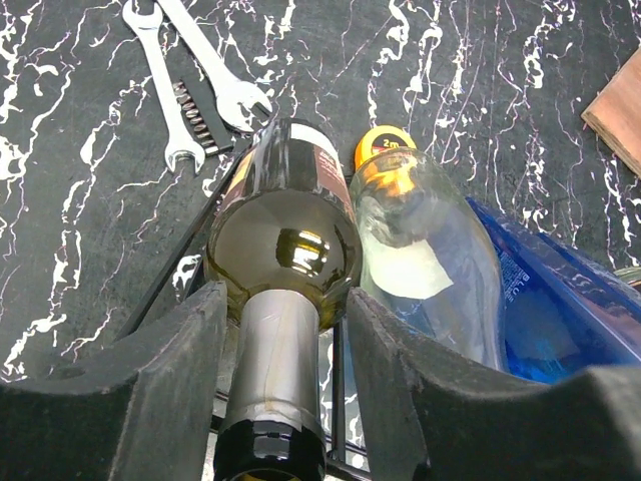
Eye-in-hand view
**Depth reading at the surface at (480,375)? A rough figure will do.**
Around 8 centimeters.

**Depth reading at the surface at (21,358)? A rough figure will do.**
Around 28 centimeters.

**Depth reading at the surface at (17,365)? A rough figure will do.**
Around 28 centimeters.

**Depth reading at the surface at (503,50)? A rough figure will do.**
Around 50 centimeters.

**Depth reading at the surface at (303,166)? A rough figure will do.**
Around 20 centimeters.

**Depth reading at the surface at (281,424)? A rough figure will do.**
Around 11 centimeters.

